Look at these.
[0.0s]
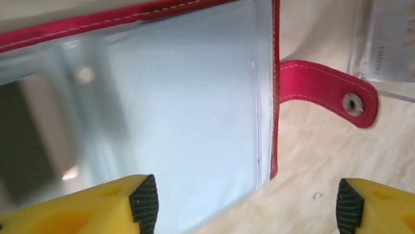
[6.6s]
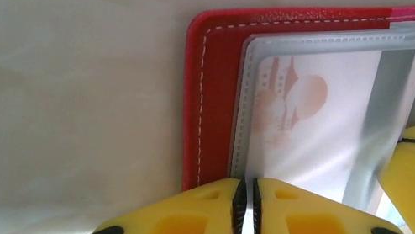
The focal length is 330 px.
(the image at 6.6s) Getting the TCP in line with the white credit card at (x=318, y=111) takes 2.0 cm to the right and 2.1 cm up.
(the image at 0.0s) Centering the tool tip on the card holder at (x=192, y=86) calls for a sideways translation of 1.9 cm to the left.
